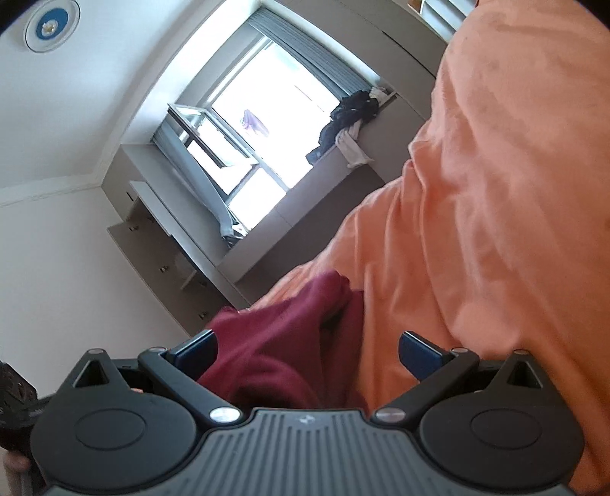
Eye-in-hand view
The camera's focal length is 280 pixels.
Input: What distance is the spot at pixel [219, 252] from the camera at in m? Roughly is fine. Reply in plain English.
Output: About 2.3 m from the camera.
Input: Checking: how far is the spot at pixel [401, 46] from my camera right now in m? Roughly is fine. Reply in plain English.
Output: Somewhere near 1.4 m.
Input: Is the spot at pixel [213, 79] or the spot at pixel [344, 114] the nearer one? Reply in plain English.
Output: I'd say the spot at pixel [344, 114].
